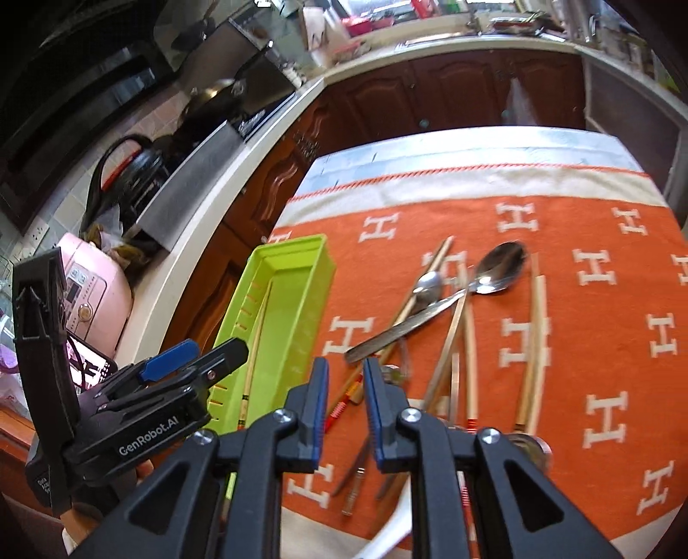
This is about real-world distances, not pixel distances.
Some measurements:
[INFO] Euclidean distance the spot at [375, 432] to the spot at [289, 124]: 765 mm
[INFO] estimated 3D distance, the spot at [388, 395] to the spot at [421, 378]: 132 mm
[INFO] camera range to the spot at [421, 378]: 214 mm
